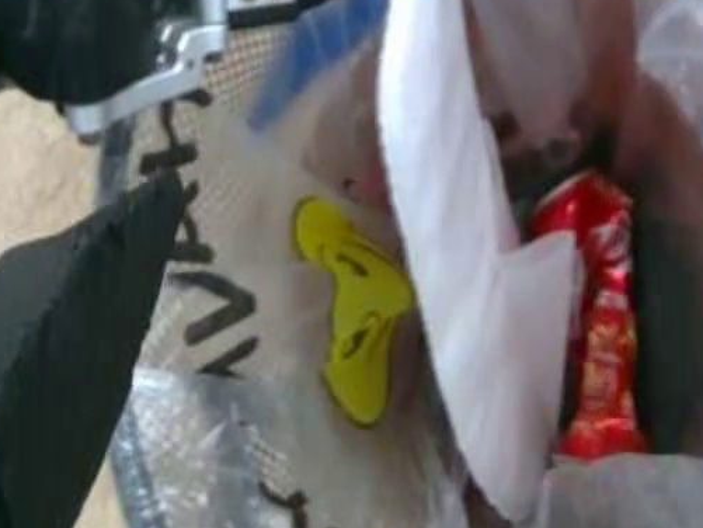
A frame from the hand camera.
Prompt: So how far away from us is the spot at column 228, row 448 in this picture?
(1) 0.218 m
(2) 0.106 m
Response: 1

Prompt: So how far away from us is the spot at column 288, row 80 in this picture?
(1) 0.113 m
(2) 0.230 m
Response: 2

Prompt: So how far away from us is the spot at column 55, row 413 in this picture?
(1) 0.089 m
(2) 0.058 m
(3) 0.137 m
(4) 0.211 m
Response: 1

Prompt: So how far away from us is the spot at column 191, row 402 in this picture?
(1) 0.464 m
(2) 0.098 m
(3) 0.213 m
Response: 3

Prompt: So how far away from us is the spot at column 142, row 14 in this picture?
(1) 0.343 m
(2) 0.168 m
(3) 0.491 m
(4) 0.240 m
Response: 2

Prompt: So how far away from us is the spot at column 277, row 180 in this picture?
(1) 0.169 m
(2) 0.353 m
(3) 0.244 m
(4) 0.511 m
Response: 3

